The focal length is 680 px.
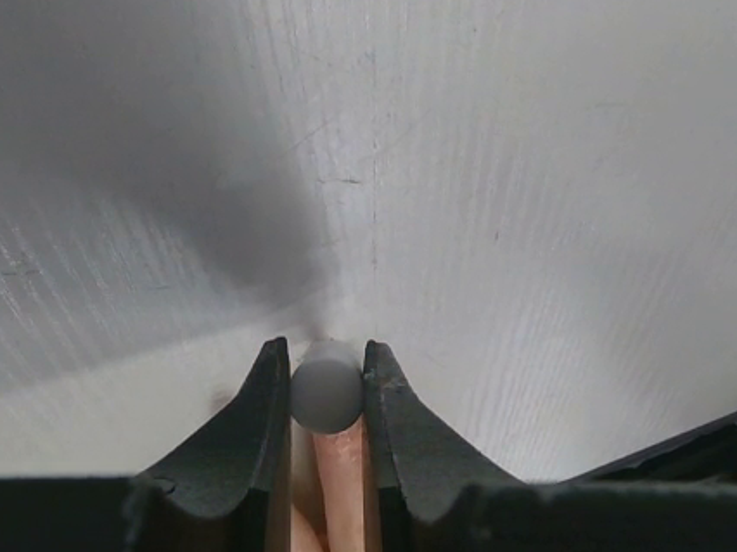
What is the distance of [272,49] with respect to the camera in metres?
0.110

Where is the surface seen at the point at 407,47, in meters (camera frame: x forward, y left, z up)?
(0.120, -0.007, 0.040)

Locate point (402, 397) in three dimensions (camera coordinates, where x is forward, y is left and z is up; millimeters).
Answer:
(108, -5, -19)

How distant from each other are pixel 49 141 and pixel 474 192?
90 mm

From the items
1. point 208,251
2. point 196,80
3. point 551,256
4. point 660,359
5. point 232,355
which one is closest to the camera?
point 196,80

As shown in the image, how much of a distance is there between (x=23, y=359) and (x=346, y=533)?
11.1 centimetres

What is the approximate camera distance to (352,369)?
0.131 metres

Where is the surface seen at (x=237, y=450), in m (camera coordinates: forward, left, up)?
(0.086, 0.017, -0.022)

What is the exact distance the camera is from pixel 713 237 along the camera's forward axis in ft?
0.696

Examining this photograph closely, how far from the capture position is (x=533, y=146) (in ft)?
0.495

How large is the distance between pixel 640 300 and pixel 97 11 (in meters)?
0.186

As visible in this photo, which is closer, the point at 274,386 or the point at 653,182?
the point at 274,386

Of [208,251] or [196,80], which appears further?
[208,251]

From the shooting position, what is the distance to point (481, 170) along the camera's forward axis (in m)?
0.150

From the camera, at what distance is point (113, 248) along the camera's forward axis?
4.99 inches

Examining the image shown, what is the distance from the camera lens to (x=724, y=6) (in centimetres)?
14.2

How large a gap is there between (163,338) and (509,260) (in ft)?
0.293

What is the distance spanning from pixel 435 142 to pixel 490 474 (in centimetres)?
7.8

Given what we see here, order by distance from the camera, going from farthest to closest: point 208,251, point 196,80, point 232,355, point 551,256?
point 551,256
point 232,355
point 208,251
point 196,80

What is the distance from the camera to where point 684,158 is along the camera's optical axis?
176 mm

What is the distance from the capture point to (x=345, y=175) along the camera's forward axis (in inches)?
5.36

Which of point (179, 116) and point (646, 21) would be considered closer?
point (179, 116)

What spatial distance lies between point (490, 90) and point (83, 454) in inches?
5.19
